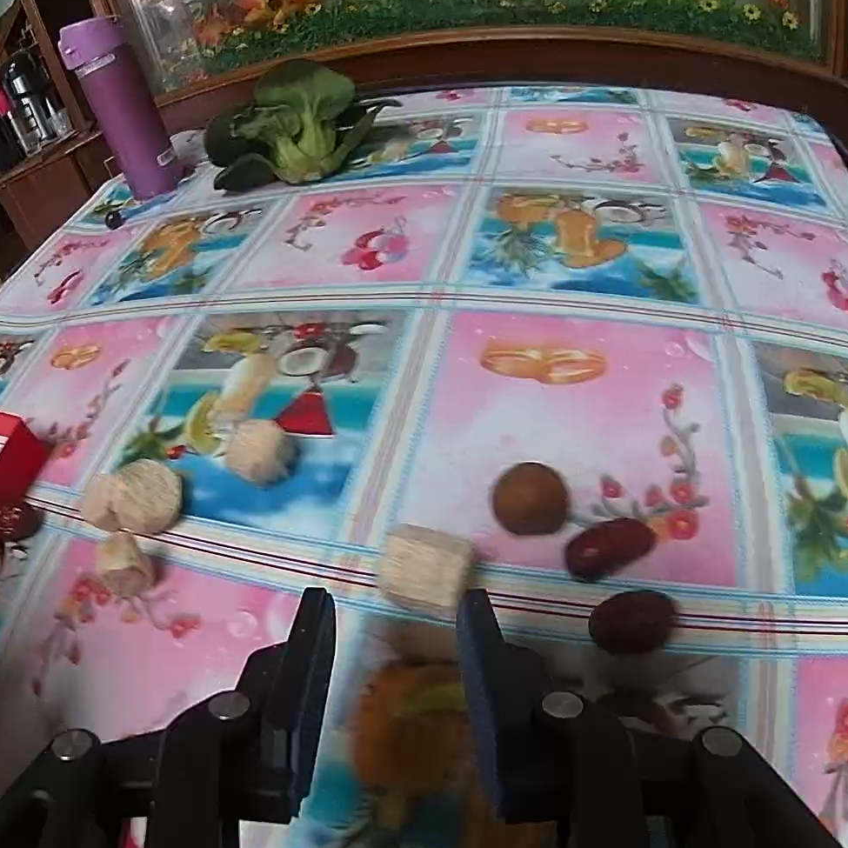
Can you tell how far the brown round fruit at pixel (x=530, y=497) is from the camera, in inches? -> 6.4 inches
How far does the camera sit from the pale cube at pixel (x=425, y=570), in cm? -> 15.0 centimeters
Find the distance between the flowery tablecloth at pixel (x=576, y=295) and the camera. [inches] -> 9.6 inches
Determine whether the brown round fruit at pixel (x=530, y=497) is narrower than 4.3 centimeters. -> yes
